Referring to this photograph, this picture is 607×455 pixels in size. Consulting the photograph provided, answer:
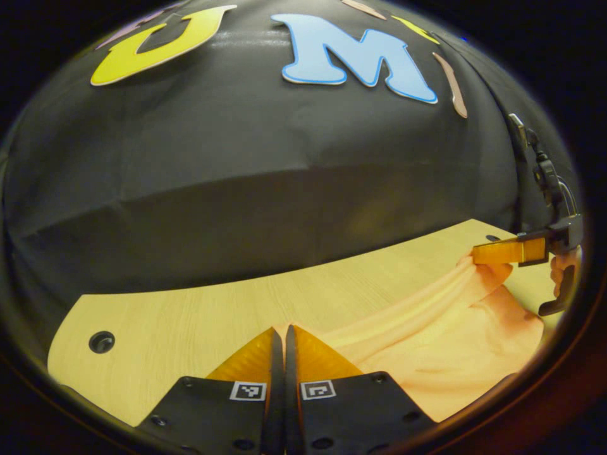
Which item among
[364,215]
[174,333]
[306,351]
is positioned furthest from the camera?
[364,215]

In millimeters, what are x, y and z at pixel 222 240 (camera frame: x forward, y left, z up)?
(291, 123, -22)

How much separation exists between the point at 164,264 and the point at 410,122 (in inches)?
22.21

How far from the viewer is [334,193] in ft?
1.066

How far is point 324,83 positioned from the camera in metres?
0.258

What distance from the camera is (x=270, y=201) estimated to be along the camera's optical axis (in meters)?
0.296

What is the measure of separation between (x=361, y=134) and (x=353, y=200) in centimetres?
13.2

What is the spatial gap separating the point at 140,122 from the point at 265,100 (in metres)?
0.202

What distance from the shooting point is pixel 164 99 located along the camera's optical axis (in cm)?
19.6

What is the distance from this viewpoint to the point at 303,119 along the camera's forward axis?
0.882 feet

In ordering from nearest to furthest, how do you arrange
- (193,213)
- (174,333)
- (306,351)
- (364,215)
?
(306,351)
(174,333)
(193,213)
(364,215)

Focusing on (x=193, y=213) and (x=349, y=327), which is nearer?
(x=349, y=327)

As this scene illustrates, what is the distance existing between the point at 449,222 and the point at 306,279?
1.514ft

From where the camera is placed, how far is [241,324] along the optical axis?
0.742 ft

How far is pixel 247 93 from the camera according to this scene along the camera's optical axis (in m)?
0.239

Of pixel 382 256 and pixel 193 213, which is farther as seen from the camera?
pixel 382 256

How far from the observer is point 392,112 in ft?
1.025

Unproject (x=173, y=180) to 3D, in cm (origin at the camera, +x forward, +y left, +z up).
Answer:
(24.0, 18.4, 7.9)

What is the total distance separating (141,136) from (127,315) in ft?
1.075

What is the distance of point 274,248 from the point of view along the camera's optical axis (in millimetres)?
323

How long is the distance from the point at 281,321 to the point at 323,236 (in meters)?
0.174

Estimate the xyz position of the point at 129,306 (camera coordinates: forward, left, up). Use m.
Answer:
(0.225, 0.293, -0.154)
